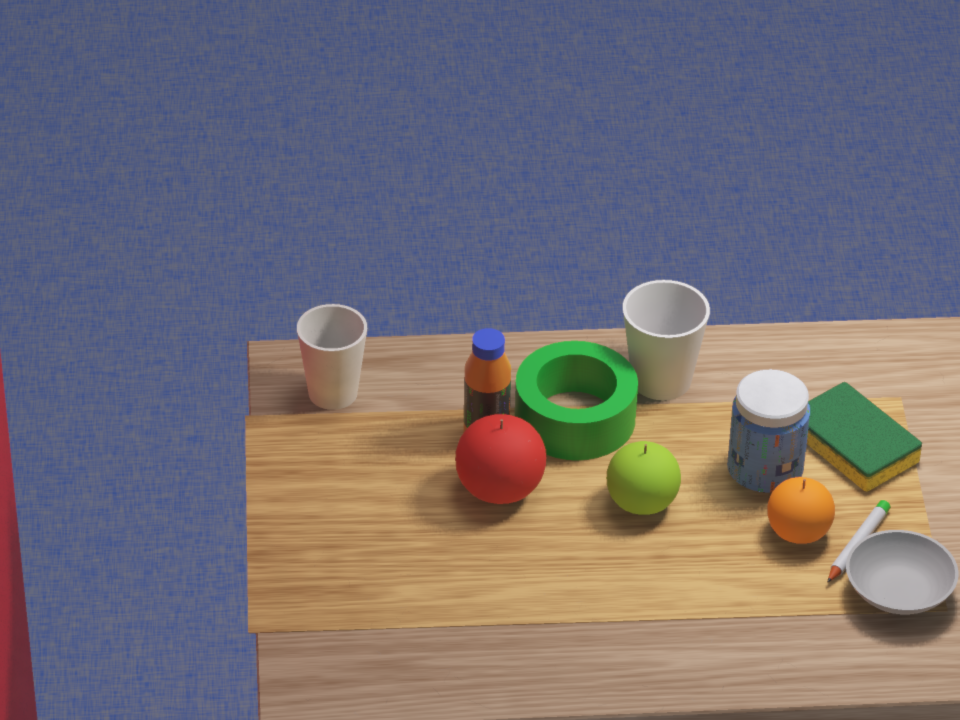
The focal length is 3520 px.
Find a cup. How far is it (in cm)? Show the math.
Pixel: (332, 353)
Opposite edges: (332, 304), (332, 409)
Size in pixels = 409 − 304 = 105 px
Actual size ≈ 10.0 cm
Distance = focal length × actual size ÷ size in pixels = 3520 × 10.0 ÷ 105 = 335.2 cm
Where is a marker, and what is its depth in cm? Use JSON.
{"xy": [859, 535], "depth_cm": 321.3}
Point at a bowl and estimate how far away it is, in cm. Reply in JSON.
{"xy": [901, 571], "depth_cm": 319.1}
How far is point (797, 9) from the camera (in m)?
5.104
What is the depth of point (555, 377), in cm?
335.0
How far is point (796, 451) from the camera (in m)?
3.240
